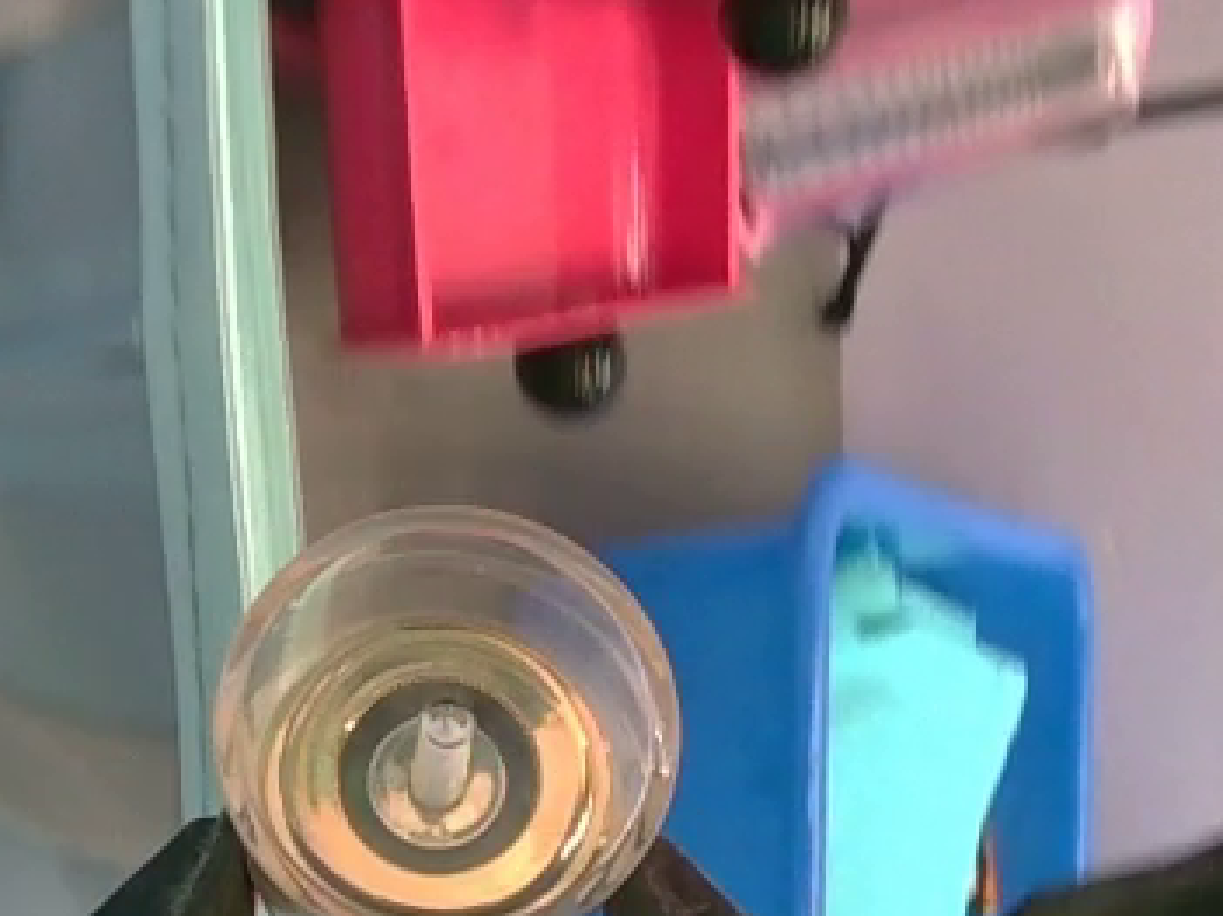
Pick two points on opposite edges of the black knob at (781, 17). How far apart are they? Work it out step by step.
Physical span ≈ 2.7 cm
Edges: (722, 17), (844, 17)
Apparent span = 844 − 722 = 122 px
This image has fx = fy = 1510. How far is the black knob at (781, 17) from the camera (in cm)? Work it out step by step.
Depth = focal length × physical span / apparent span = 1510 × 2.7 / 122 = 33.4 cm
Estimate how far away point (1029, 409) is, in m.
0.781
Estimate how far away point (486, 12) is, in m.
0.353
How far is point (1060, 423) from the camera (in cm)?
77.3
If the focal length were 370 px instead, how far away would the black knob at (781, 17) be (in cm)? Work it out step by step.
Depth = focal length × physical span / apparent span = 370 × 2.7 / 122 = 8.2 cm
